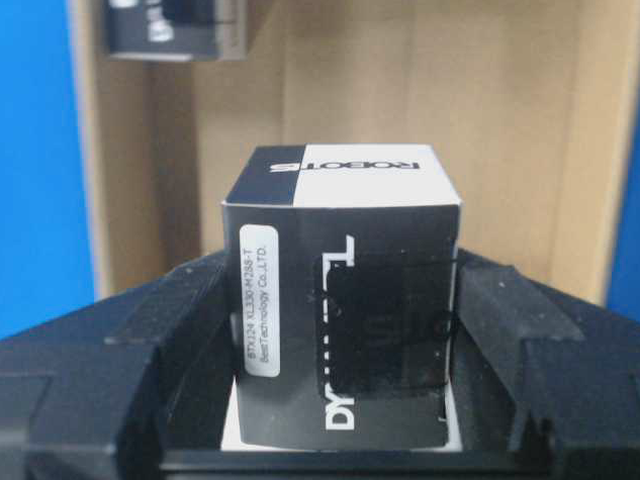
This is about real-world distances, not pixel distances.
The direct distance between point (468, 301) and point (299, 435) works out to 5 cm.
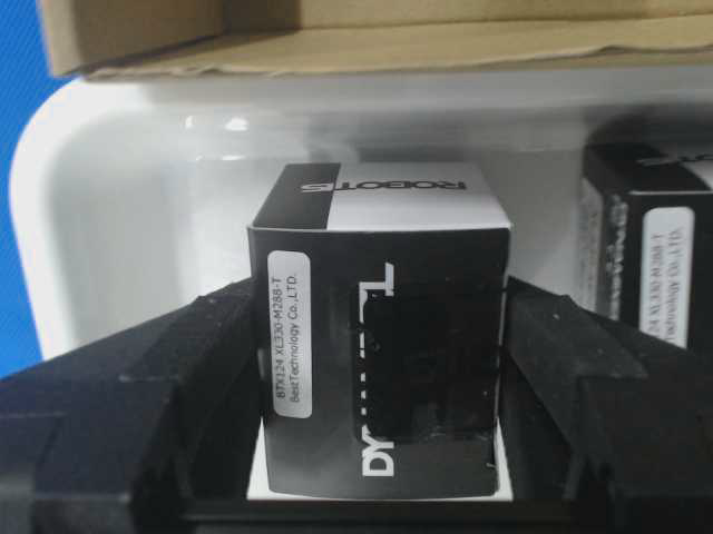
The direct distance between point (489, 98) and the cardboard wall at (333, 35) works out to 4 cm.
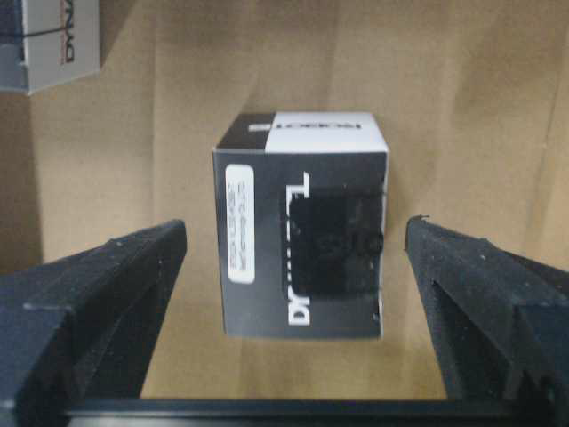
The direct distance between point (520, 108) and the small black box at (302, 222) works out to 9 cm.
